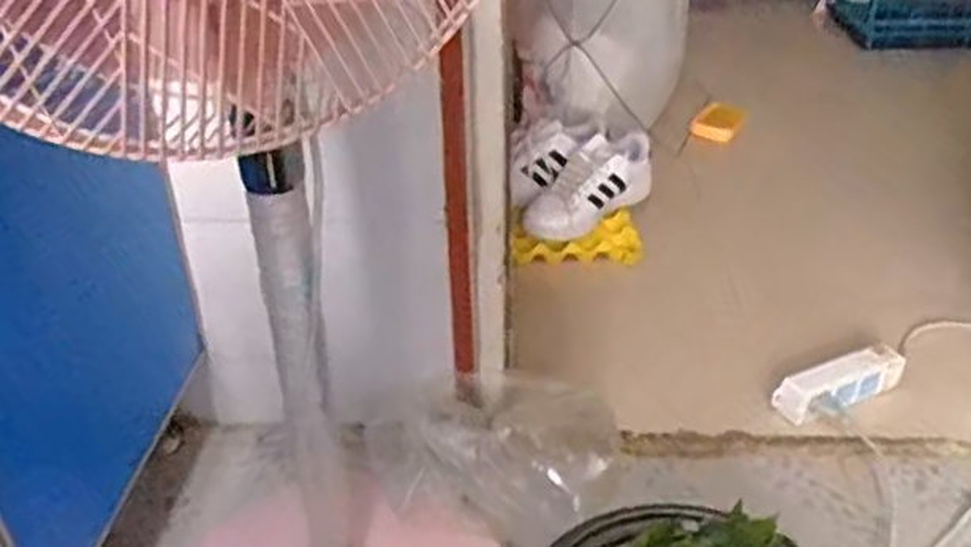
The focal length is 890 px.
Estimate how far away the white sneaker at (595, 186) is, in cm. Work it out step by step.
Edge pixels: (521, 224), (650, 147)
True size parallel to the image plane: about 23.9 cm
Size in the image = sqrt((650 - 521)^2 + (224 - 147)^2) = 150 px
Distance = focal length * true size / size in the image = 890 * 23.9 / 150 = 141.8 cm
